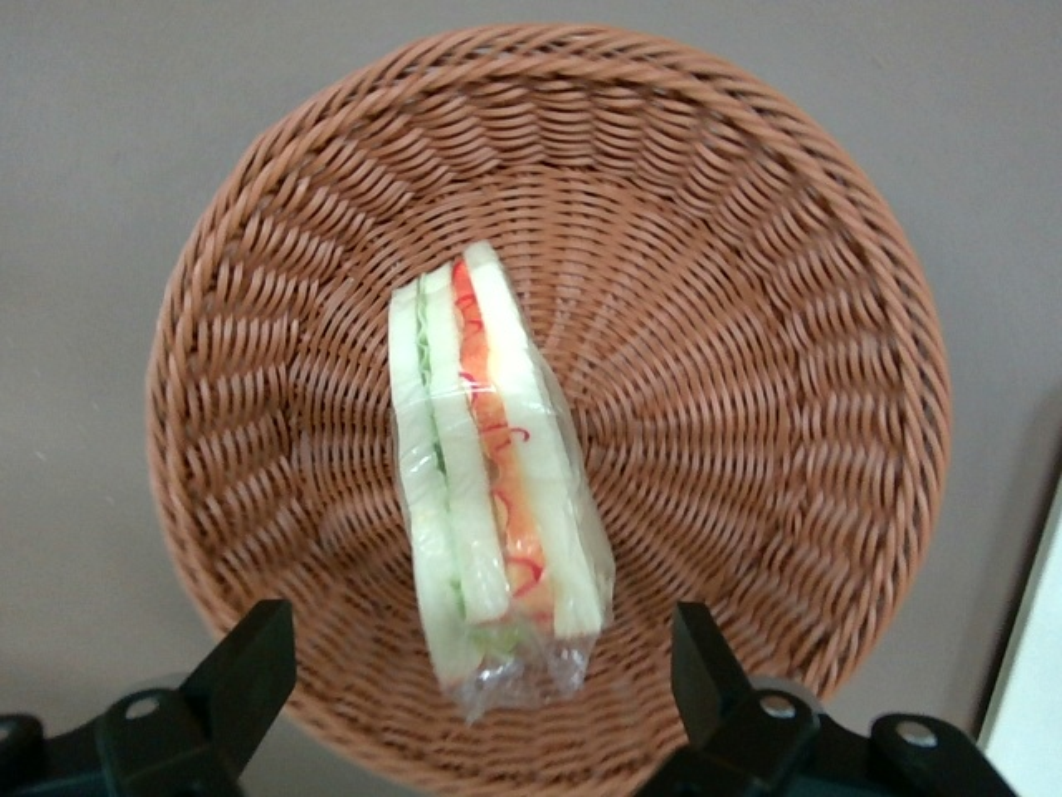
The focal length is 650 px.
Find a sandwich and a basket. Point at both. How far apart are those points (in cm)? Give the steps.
Sandwich: pixel (490, 465), depth ≈ 19.1 cm
Basket: pixel (747, 332), depth ≈ 26.6 cm
Offset in the image plane ≈ 11.2 cm
Depth offset = 26.6 - 19.1 = 7.5 cm
Total distance = √(offset in the image plane² + depth offset²) = √(11.2² + 7.5²) = 13.5 cm
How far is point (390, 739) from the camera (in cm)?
26.1
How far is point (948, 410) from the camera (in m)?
0.23
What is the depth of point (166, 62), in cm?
26.9
